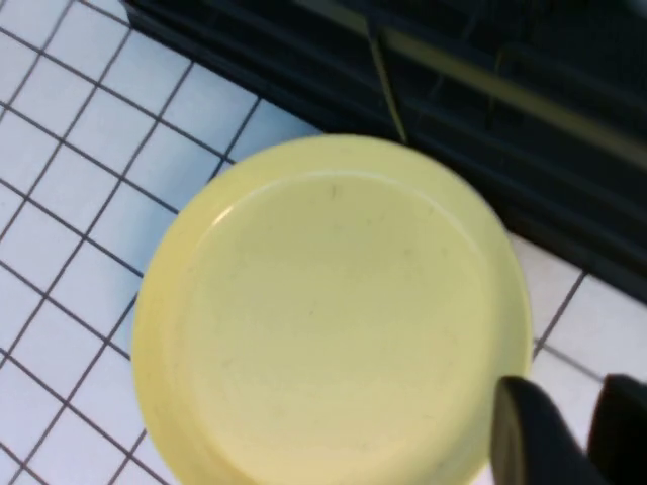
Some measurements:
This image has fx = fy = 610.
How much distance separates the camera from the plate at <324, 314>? 327 millimeters
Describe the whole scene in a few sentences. A pale yellow plate lies on a white surface marked with a grid of dark lines. A black, slatted or rack-like structure runs along the upper right, and dark gripper fingers are visible at the lower right. The plate appears empty.
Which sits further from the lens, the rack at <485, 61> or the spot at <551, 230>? the spot at <551, 230>
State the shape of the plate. Round
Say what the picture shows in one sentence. The picture shows an empty yellow plate on a white gridded surface next to a black rack-like object, with part of a dark gripper in the corner.
